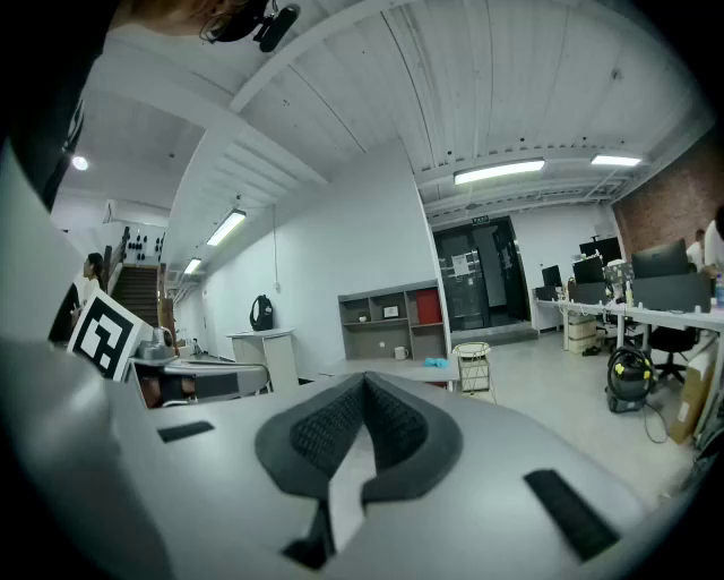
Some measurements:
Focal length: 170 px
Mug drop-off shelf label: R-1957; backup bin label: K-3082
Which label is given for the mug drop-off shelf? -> The mug drop-off shelf is labelled R-1957.
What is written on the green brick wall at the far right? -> The brick wall is reddish-brown, not green.
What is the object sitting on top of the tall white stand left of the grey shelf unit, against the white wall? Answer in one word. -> Backpack
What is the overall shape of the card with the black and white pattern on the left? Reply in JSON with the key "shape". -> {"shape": "square"}
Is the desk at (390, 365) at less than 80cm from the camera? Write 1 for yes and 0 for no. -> 0
